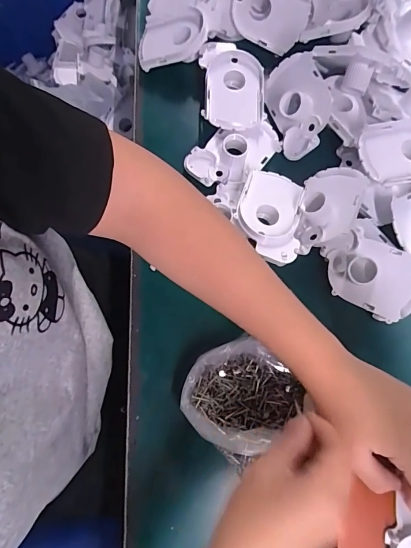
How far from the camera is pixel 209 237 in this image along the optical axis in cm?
29.8

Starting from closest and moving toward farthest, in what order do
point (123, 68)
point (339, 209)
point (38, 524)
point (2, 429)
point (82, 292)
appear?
point (2, 429) → point (339, 209) → point (82, 292) → point (38, 524) → point (123, 68)

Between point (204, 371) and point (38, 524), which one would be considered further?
point (38, 524)

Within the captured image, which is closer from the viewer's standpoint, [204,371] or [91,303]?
[204,371]

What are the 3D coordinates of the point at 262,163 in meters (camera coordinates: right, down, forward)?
(0.063, -0.122, 0.415)

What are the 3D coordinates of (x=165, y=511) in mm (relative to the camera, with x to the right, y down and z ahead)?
(-36, 216, 343)

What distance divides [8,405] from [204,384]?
0.519ft

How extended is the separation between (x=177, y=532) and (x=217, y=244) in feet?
0.852

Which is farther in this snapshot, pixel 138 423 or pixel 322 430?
pixel 138 423

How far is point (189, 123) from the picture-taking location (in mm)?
448

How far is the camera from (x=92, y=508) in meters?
0.494

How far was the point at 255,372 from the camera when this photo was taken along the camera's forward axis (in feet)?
1.131

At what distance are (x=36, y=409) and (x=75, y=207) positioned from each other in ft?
0.518

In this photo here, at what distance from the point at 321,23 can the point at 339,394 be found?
0.407m

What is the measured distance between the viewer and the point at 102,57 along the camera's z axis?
2.205ft

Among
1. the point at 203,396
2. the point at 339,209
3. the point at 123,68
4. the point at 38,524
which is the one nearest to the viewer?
the point at 203,396

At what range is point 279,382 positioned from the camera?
34.2 cm

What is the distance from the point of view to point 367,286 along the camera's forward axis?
1.211 ft

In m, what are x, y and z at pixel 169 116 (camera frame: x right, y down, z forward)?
(-0.043, -0.189, 0.452)

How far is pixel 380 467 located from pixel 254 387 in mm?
114

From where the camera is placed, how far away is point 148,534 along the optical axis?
0.338 metres

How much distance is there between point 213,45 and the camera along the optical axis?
0.424 m

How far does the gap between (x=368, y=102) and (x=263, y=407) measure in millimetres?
344
